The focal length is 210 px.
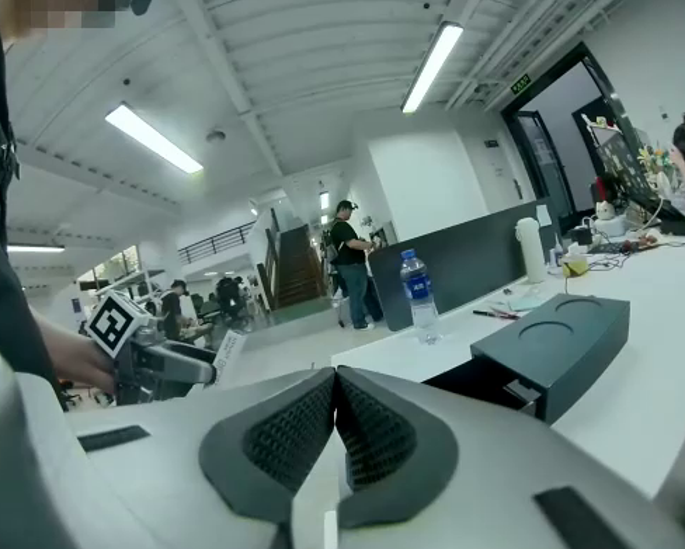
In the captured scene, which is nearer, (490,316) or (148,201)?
(490,316)

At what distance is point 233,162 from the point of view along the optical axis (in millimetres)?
2643

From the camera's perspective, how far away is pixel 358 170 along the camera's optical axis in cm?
304.0

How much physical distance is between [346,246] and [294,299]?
64.80 inches

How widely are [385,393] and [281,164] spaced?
3779 millimetres

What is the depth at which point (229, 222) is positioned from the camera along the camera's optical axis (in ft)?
11.30

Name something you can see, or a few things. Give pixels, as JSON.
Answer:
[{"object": "drawer box", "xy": [552, 350]}]

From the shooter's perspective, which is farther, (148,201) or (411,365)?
(148,201)

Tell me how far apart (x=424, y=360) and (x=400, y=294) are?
7.52 inches

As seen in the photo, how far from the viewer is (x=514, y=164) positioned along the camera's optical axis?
2674mm

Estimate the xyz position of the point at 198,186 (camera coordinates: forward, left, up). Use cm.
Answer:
(288.5, 235.1, 141.4)

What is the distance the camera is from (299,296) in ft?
12.43

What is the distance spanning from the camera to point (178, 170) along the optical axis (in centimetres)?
233.6

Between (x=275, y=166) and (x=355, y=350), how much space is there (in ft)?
10.42

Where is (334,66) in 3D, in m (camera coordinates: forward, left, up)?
(1.550, 0.070, 2.044)

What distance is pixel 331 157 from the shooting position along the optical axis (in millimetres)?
3455

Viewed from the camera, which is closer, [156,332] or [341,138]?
[156,332]

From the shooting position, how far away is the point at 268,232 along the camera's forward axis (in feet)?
12.03
